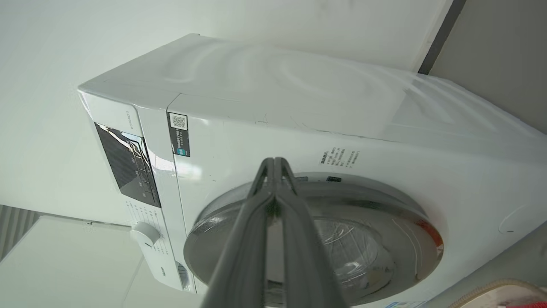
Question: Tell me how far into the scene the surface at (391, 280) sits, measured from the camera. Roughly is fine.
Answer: Roughly 45 cm.

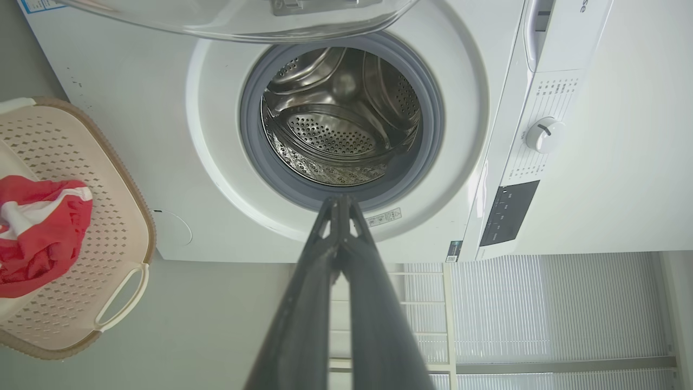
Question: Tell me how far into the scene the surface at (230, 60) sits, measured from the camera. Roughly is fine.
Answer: Roughly 40 cm.

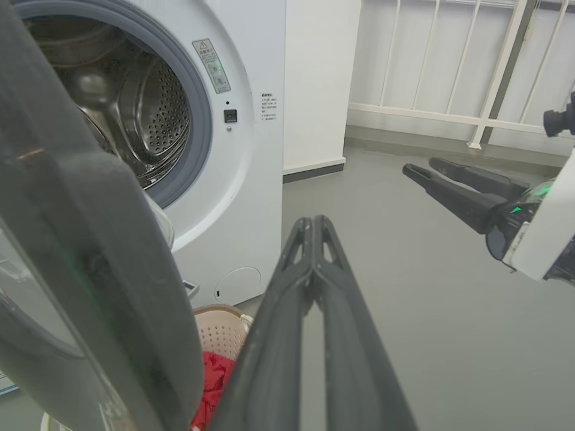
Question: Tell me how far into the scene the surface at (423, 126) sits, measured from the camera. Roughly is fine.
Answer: Roughly 193 cm.

